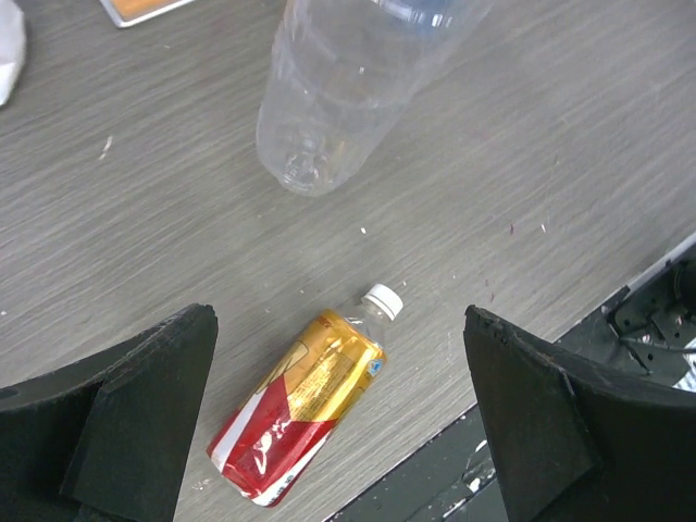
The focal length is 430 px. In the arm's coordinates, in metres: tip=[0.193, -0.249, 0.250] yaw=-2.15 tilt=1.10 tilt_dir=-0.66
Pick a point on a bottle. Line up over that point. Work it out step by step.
Bottle: at (269, 440)
Spot straight below the gripper: (304, 337)
Error right in the picture: about -0.024 m
Error up in the picture: about -0.072 m
Picture right, in the arm's axes = (cos(yaw), sin(yaw)) = (cos(-2.15), sin(-2.15)) = (-0.547, -0.837)
Picture up, in the arm's axes = (-sin(yaw), cos(yaw)) = (0.837, -0.547)
Move = error right * picture right + error up * picture up = -0.024 * (-0.547, -0.837) + (-0.072) * (0.837, -0.547) = (-0.047, 0.059) m
New position = tip + move = (0.193, -0.249) + (-0.047, 0.059) = (0.146, -0.190) m
Distance to move = sqrt((-0.047)^2 + 0.059^2) = 0.075 m
Lined up already (within 0.02 m)? 0.075 >= 0.02, so no
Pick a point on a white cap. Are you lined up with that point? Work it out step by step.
White cap: at (381, 294)
Spot straight below the gripper: (304, 337)
Error right in the picture: about 0.062 m
Error up in the picture: about 0.035 m
Picture right, in the arm's axes = (cos(yaw), sin(yaw)) = (cos(-2.15), sin(-2.15)) = (-0.547, -0.837)
Picture up, in the arm's axes = (-sin(yaw), cos(yaw)) = (0.837, -0.547)
Move = error right * picture right + error up * picture up = 0.062 * (-0.547, -0.837) + 0.035 * (0.837, -0.547) = (-0.005, -0.071) m
New position = tip + move = (0.193, -0.249) + (-0.005, -0.071) = (0.188, -0.320) m
Distance to move = sqrt((-0.005)^2 + (-0.071)^2) = 0.071 m
Lined up (within 0.02 m)? 0.071 >= 0.02, so no
